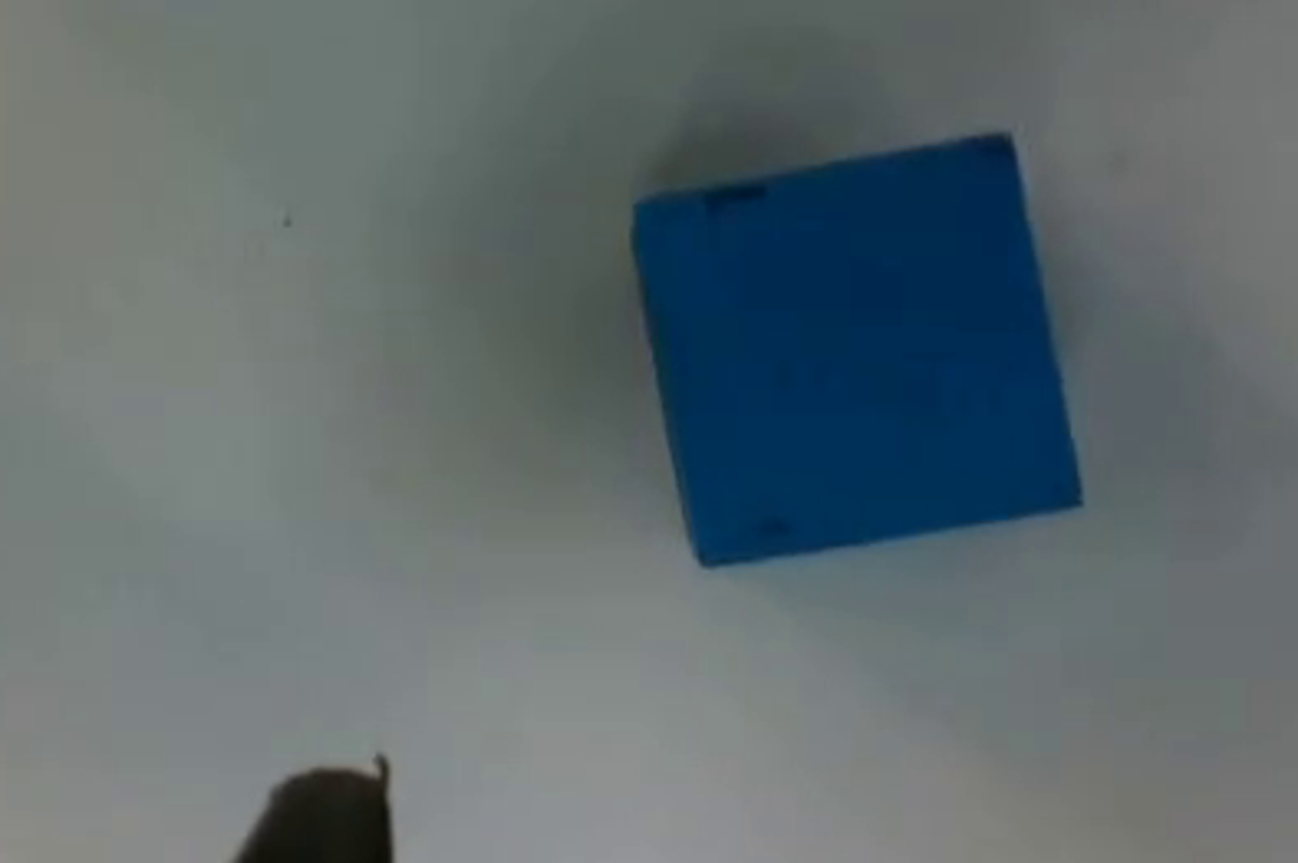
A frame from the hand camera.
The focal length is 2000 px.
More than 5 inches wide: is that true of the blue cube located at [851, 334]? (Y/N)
N
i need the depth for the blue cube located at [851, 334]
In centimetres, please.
The camera is 25.9 centimetres from the blue cube located at [851, 334].
